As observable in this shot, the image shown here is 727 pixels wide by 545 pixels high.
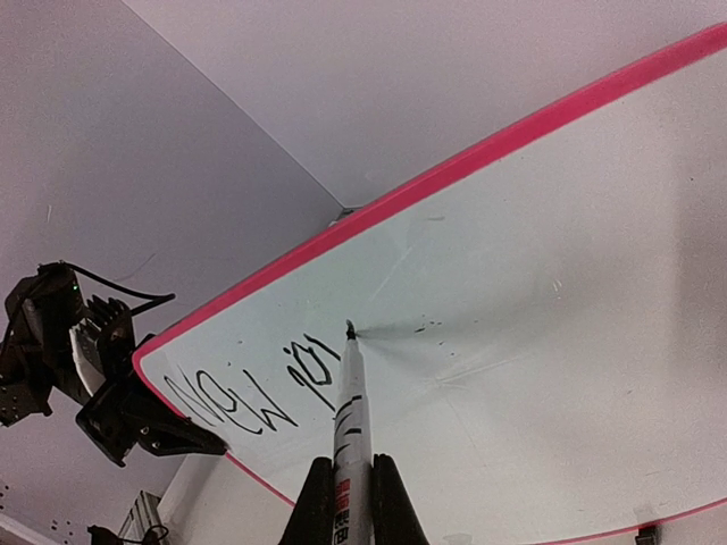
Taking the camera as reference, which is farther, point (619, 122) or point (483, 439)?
point (483, 439)

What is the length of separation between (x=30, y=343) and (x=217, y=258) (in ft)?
1.581

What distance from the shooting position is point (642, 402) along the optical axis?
134 mm

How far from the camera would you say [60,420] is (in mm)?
545

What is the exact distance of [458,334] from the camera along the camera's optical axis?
13.8cm

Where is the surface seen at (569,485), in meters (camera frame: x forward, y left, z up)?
(0.177, -0.122, -0.120)

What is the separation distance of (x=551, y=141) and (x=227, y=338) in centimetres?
15.5

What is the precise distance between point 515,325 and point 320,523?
3.70 inches

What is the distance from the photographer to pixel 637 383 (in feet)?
0.423

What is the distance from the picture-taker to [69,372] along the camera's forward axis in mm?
267

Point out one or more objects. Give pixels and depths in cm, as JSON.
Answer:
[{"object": "marker", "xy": [350, 409], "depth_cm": 10.9}]

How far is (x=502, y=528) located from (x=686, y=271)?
0.217m

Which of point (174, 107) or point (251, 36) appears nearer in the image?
point (251, 36)

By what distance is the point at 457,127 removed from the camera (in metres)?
0.487

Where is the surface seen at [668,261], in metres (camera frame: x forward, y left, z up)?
(0.099, -0.102, 0.004)

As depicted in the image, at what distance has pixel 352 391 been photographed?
116mm

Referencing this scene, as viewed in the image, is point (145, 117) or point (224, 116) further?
point (224, 116)

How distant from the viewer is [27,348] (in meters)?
0.249
